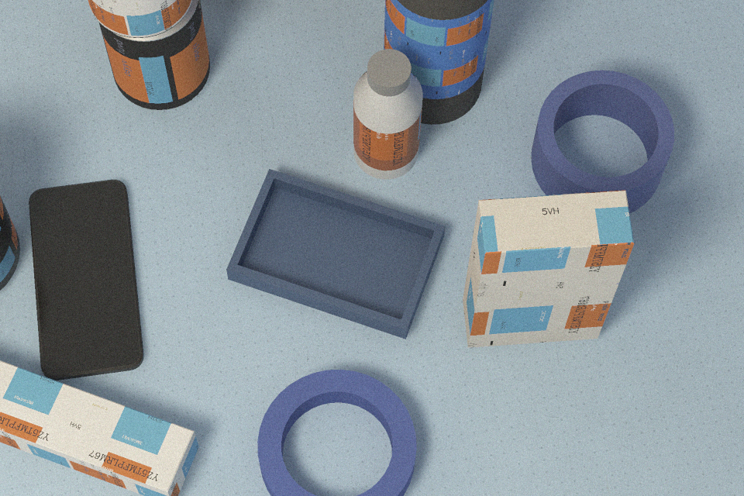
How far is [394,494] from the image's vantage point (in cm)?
110.5

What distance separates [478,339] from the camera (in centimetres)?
115.8

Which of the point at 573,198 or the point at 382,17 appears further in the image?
the point at 382,17

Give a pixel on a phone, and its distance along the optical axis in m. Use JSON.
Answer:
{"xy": [85, 280], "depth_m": 1.182}

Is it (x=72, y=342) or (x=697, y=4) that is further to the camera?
(x=697, y=4)

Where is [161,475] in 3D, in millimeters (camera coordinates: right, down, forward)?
(-140, 151, 1093)

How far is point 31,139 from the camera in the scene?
1.236 metres

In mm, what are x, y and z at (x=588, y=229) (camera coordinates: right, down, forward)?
(135, -11, 1024)

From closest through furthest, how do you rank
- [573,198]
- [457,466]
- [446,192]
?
1. [573,198]
2. [457,466]
3. [446,192]

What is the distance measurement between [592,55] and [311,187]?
24.8 centimetres

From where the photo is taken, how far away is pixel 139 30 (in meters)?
1.131

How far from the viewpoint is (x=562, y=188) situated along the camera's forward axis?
46.88 inches

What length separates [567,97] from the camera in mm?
1201

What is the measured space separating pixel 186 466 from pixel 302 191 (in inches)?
8.76

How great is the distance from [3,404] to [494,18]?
47.8 cm

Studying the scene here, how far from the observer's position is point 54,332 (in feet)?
3.823

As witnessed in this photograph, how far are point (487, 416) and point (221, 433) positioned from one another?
0.611ft

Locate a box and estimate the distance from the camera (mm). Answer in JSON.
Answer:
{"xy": [545, 266], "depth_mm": 1044}

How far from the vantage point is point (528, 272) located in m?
1.050
